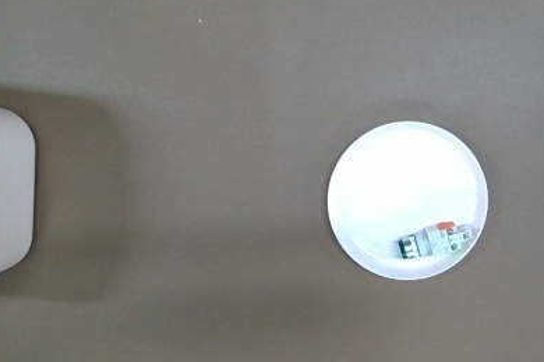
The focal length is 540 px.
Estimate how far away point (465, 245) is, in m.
0.623
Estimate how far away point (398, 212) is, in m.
0.642
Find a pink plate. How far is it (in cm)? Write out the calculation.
Pixel: (370, 171)
Endpoints: (327, 201), (488, 201)
Span in pixels = 488 - 327 = 161 px
Physical span ~ 18.8 cm
Distance = focal length * physical span / span in pixels = 540 * 18.8 / 161 = 63.1 cm
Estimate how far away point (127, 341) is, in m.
0.682
